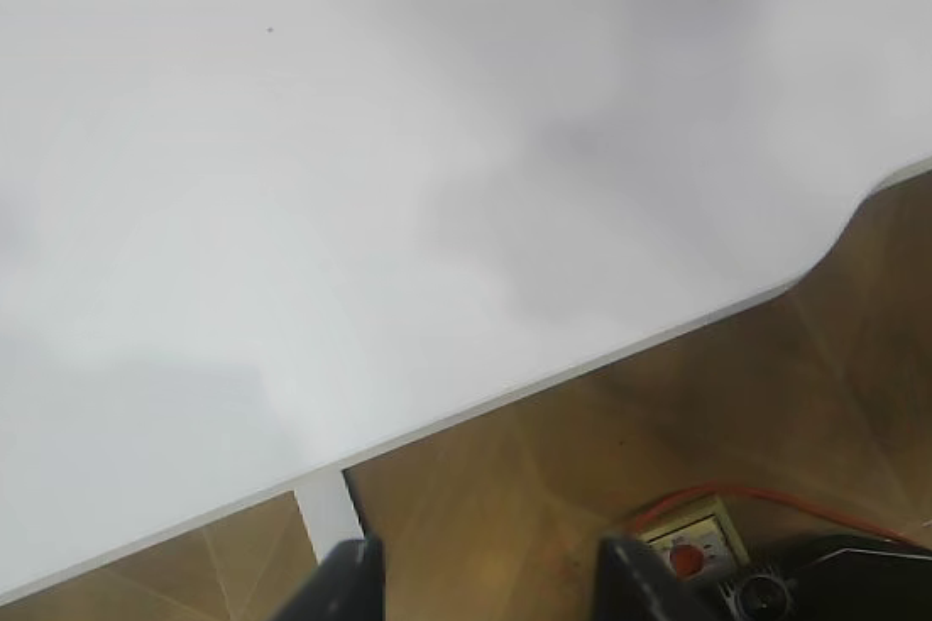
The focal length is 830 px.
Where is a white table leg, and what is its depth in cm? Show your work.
Location: (325, 500)
Endpoints: (305, 520), (353, 504)
Size in the image = √((353 − 305)² + (520 − 504)²) = 51 px
Physical size ≈ 6.2 cm
Depth = focal length × physical size / size in the image = 830 × 6.2 / 51 = 100.9 cm
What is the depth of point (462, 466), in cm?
106.7
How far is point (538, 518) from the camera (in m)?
1.053
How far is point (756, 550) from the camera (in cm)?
103.0
